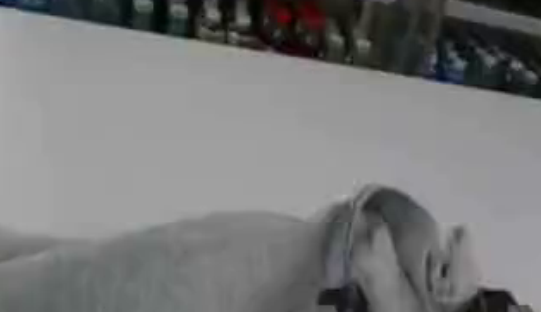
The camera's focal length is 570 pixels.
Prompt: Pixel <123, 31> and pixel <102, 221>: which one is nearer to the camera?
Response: pixel <102, 221>

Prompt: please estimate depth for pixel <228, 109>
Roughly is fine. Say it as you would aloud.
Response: four hundred fifty-six millimetres

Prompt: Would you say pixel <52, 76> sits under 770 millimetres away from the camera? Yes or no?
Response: yes

